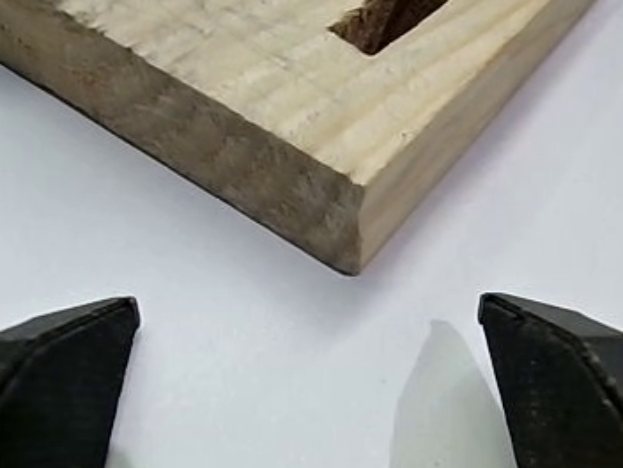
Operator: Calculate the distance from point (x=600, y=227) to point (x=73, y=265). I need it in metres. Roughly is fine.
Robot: 0.12
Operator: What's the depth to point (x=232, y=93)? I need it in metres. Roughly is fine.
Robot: 0.11
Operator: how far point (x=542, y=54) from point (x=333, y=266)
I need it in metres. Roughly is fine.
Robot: 0.11
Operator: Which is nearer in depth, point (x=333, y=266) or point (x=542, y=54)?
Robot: point (x=333, y=266)
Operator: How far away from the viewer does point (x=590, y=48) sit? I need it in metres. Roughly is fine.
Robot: 0.19
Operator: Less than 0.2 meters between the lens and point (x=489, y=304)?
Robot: yes
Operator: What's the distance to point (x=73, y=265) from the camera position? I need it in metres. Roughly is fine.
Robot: 0.11
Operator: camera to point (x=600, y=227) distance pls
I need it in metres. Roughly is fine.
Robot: 0.13
